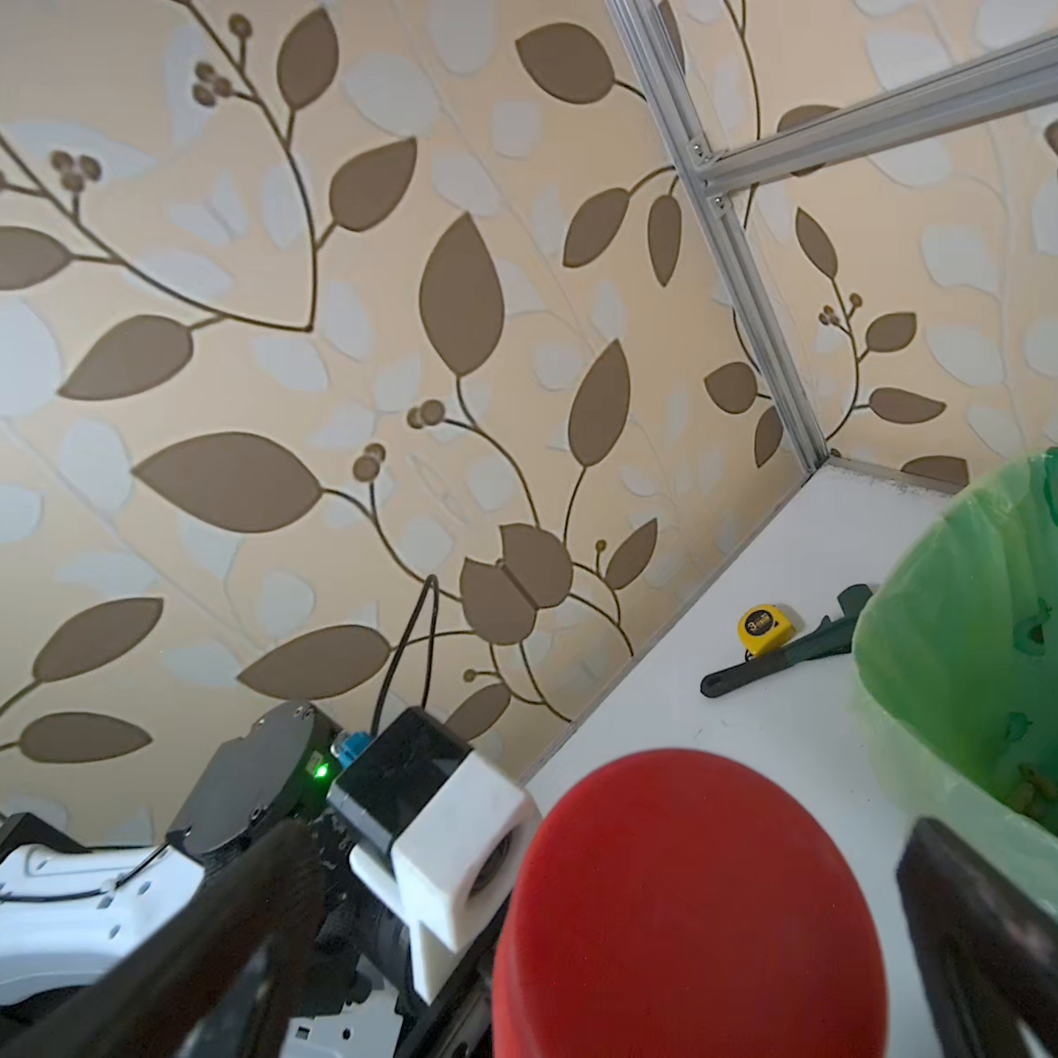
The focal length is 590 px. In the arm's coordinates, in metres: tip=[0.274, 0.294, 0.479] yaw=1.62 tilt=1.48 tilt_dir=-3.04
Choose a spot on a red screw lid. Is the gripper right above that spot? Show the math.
Red screw lid: at (692, 907)
Spot straight below the gripper: (650, 902)
Offset right in the image ~ 0.006 m
Offset up in the image ~ 0.000 m
Image right, in the arm's axes = (cos(yaw), sin(yaw)) = (cos(1.62), sin(1.62)) = (-0.049, 0.999)
Image up, in the arm's axes = (-sin(yaw), cos(yaw)) = (-0.999, -0.049)
Move = offset right * image right + offset up * image up = 0.006 * (-0.049, 0.999) + 0.000 * (-0.999, -0.049) = (0.000, 0.006) m
New position = tip + move = (0.274, 0.294) + (0.000, 0.006) = (0.274, 0.300) m
Length of the move = sqrt(0.000**2 + 0.006**2) = 0.006 m
Lined up (within 0.02 m)? 0.006 < 0.02, so yes
